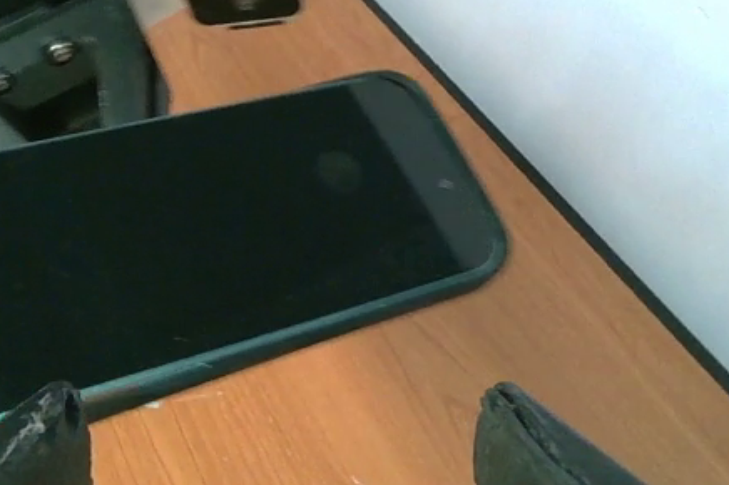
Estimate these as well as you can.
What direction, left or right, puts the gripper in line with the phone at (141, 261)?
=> left
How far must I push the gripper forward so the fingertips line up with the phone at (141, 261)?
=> 6.5cm
